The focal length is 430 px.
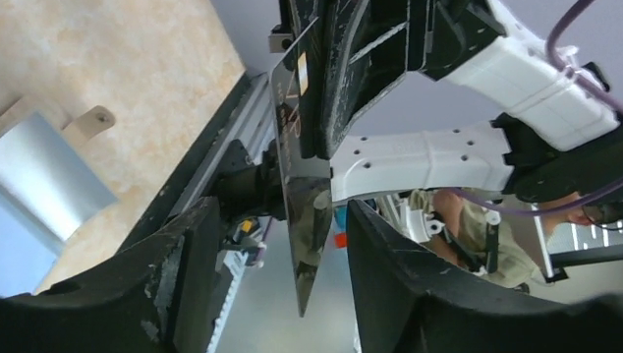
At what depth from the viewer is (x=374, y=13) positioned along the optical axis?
0.180 meters

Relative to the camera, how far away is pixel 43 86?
0.335 meters

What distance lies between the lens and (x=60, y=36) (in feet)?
1.182

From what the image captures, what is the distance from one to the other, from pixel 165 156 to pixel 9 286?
0.220m

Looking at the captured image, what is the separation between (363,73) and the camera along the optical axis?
0.178 m

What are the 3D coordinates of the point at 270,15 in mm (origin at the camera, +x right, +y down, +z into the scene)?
(-71, -277, 713)

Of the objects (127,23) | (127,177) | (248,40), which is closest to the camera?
(127,177)

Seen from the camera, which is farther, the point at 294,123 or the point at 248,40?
the point at 248,40

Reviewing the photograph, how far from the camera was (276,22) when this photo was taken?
2.355ft

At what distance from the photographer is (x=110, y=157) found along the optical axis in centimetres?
38.8

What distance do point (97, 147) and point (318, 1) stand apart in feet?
0.998

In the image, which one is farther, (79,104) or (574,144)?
(574,144)

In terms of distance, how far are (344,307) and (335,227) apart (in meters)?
0.159

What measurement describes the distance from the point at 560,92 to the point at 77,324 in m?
0.405

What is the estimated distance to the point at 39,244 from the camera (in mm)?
296

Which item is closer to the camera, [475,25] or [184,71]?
[475,25]

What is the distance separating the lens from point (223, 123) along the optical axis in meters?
0.615

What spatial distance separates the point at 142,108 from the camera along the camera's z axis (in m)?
0.445

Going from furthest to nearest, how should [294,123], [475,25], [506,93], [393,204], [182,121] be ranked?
[393,204] → [182,121] → [506,93] → [475,25] → [294,123]

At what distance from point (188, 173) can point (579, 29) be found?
1.891ft

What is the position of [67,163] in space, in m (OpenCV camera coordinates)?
(-0.187, -0.010, 0.310)

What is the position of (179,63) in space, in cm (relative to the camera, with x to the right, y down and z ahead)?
(-17.1, -14.6, 52.8)

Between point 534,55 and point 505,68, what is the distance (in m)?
0.026
